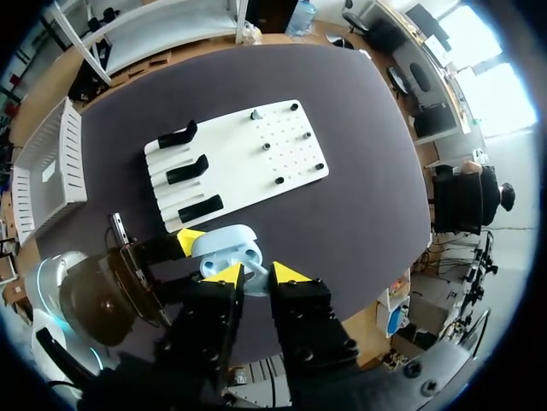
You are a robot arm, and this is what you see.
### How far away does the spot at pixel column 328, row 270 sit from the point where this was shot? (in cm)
roughly 31.6 centimeters

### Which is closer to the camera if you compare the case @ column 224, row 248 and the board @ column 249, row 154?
the case

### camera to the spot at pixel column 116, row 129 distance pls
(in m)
roughly 0.249 meters

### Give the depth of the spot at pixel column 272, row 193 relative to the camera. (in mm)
roughly 293 millimeters

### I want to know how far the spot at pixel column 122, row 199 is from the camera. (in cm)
roughly 25.0 centimeters

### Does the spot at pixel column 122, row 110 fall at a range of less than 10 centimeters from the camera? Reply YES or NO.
NO

